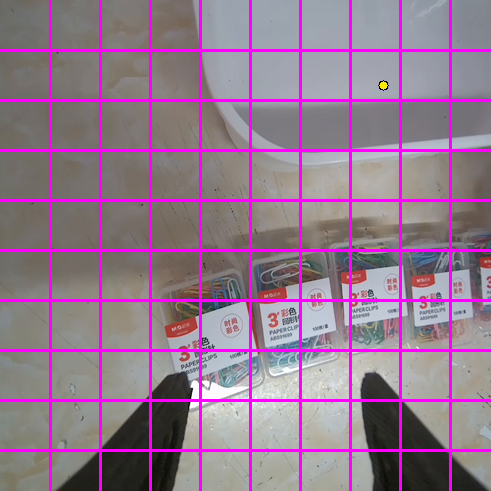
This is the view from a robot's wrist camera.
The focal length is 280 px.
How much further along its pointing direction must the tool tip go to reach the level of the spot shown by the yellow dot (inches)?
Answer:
6.6
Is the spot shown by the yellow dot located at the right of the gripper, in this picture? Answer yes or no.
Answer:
Yes
